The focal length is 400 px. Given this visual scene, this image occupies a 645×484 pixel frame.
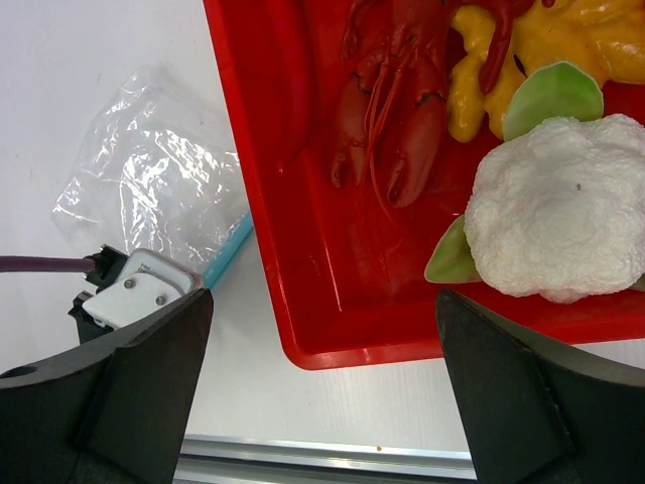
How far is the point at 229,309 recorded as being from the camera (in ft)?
1.270

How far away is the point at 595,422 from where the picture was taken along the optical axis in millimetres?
62

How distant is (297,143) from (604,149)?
0.194 meters

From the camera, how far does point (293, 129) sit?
0.304m

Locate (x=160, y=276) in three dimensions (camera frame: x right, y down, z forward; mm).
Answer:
(-96, 18, 227)

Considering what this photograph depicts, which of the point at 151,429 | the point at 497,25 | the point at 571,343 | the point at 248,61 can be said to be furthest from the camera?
the point at 248,61

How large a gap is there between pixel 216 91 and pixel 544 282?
31.6cm

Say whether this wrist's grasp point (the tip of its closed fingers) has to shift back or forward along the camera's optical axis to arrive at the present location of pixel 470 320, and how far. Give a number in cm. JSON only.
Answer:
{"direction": "back", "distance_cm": 3.4}

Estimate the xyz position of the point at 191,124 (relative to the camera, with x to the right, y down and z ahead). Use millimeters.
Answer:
(-130, -118, 380)

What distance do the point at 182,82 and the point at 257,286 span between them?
8.27 inches

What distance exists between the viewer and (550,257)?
0.209 meters

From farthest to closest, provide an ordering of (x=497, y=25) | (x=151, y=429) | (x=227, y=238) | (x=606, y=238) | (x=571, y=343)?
(x=227, y=238) > (x=497, y=25) > (x=571, y=343) > (x=606, y=238) > (x=151, y=429)

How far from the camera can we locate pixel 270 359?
37.6 cm

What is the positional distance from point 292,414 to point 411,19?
0.341 metres

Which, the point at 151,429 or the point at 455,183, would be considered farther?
the point at 455,183

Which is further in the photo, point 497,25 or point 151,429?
point 497,25

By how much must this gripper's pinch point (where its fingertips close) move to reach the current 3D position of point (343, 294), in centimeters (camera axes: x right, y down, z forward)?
(1.6, 2.2, 18.9)

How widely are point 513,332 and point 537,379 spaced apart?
0.020 m

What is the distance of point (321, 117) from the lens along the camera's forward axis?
1.046ft

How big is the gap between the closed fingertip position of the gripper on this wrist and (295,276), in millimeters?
142

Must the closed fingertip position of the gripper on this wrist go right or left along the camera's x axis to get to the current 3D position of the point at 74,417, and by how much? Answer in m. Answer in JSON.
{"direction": "left", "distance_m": 0.043}

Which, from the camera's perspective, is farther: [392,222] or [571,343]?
[392,222]

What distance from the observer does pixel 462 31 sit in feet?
0.879

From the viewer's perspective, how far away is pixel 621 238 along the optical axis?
0.642 ft

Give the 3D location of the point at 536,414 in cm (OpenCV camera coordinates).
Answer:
(4.2, 3.4, 7.9)

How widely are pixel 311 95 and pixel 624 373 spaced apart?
0.288 meters

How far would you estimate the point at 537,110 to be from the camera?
22.8cm
